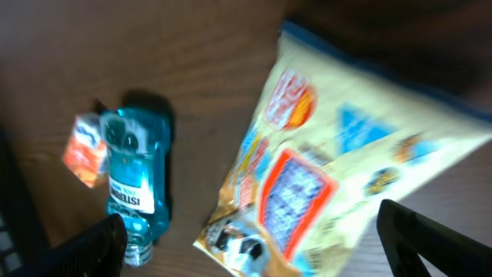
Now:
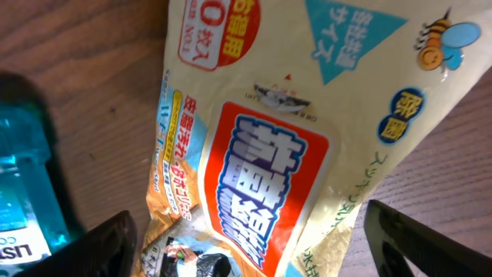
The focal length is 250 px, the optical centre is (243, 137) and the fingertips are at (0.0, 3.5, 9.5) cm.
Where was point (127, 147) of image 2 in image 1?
[216, 155]
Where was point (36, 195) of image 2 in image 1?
[157, 172]
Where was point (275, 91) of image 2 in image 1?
[312, 151]
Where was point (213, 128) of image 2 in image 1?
[274, 160]
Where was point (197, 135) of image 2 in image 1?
[264, 162]
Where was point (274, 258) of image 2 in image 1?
[294, 246]
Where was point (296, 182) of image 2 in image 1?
[316, 203]
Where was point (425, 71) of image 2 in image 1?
[396, 163]
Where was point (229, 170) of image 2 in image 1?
[280, 186]
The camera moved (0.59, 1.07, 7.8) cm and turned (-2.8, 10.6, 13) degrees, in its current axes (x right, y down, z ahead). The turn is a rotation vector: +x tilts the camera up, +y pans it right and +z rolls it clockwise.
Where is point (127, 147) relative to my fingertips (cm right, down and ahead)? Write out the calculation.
In image 1: (216, 155)
Lens distortion: small
Corrected for the turn = (216, 155) rotated by (2.8, -10.6, -13) degrees = (172, 154)
Disparity in x = 172 - 127 = 45 px
Pixels from centre = 172 - 243 = -71 px
Depth = (focal length * move right - pixels from centre * move ahead) / disparity = (250 * 0.59 - (-71) * 7.8) / 45 = (147.5 - (-553.8)) / 45 = 701.3 / 45 = 15.6 cm
Right of the camera = (x - centre x) * depth / focal length = (127 - 243) * 15.6 / 250 = -7.2 cm
Down from the camera = (y - centre y) * depth / focal length = (147 - 137) * 15.6 / 250 = 0.6 cm
Offset = (right, down, depth) - fingertips = (-7.2, 0.6, 15.6) - (0.0, 3.5, 9.5) = (-7.2, -2.9, 6.1) cm
Is that point where the fingertips would close? no
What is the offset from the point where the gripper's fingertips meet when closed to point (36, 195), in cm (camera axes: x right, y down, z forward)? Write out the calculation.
In image 1: (157, 172)
Lens distortion: small
Corrected for the turn = (157, 172) rotated by (2.8, -10.6, -13) degrees = (112, 187)
Disparity in x = 112 - 36 = 76 px
Pixels from centre = 112 - 243 = -131 px
Depth = (focal length * move right - pixels from centre * move ahead) / disparity = (250 * 0.59 - (-131) * 7.8) / 76 = (147.5 - (-1021.8)) / 76 = 1169.3 / 76 = 15.4 cm
Right of the camera ≈ -12.9 cm
Down from the camera ≈ 3.6 cm
Offset = (right, down, depth) - fingertips = (-12.9, 3.6, 15.4) - (0.0, 3.5, 9.5) = (-12.9, 0.1, 5.9) cm
Is that point where the fingertips would close? no
